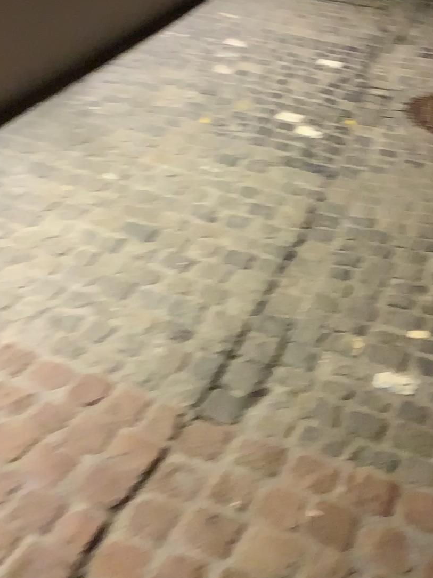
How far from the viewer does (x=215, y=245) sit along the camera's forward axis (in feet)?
8.07

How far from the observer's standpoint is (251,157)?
3009mm

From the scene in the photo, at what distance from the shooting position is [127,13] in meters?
3.88

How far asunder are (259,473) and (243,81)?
2.32m

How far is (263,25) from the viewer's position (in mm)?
4407

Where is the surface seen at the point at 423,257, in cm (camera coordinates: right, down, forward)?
(62, -9, 249)

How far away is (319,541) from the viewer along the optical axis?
1.57 metres

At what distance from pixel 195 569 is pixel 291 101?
2408 millimetres

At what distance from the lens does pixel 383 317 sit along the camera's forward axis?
7.24ft

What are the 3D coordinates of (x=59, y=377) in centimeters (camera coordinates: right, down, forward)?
(-34, 19, 189)

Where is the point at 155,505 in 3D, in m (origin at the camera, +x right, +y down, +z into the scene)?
(-0.11, 0.41, 1.63)

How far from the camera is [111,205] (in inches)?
101

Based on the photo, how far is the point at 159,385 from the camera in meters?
1.92

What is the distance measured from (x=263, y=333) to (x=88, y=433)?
0.55m

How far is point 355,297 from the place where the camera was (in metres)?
2.28
